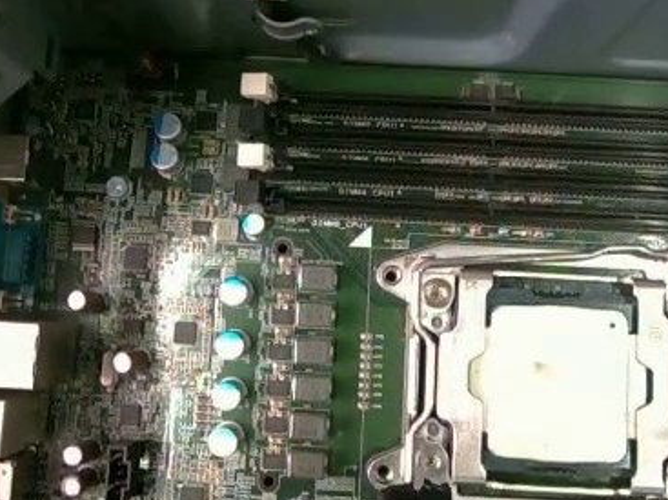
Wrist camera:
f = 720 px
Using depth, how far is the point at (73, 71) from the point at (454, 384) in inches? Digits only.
5.8

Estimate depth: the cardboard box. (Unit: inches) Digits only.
Not visible

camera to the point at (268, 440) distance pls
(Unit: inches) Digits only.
8.1

